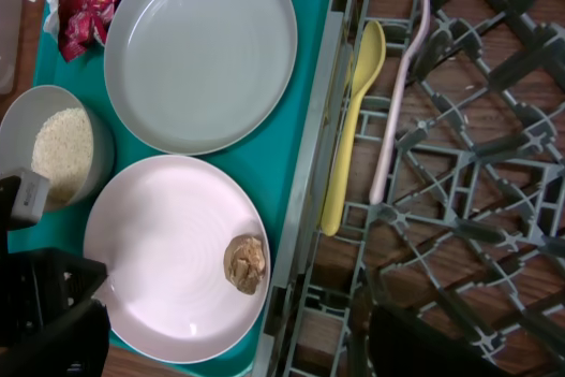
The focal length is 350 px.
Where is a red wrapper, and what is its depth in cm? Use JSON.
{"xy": [85, 15], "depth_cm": 32.3}
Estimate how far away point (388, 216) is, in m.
0.24
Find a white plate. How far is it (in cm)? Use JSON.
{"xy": [202, 53], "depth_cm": 32.3}
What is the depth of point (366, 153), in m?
0.28
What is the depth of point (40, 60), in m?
0.37
